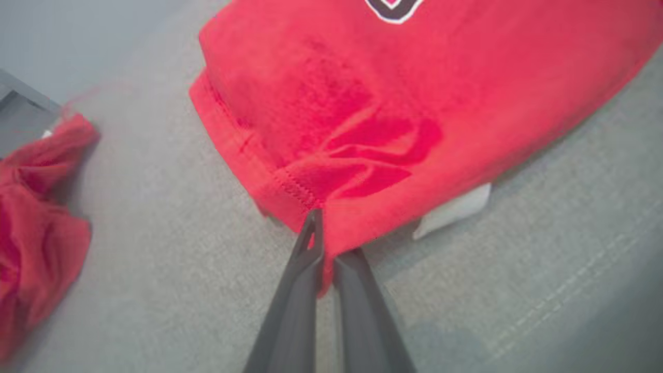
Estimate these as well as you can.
What's the z-distance of the spot at column 541, row 312 from the camera? Use centimetres.
Answer:
10.5
Say the depth of the spot at column 107, row 118. Use centimetres.
Answer:
23.2
What's the distance to the spot at column 75, row 335 from the camera position? Use centimetres.
Answer:
14.8
Camera-to-spot at column 555, row 344 range? Use centimetres.
Answer:
10.1
The spot at column 581, row 356 or the spot at column 606, row 103, farther from camera?
Answer:
spot at column 606, row 103
Is the spot at column 292, row 38 less than 29 centimeters away from where the picture was taken?
Answer:
yes
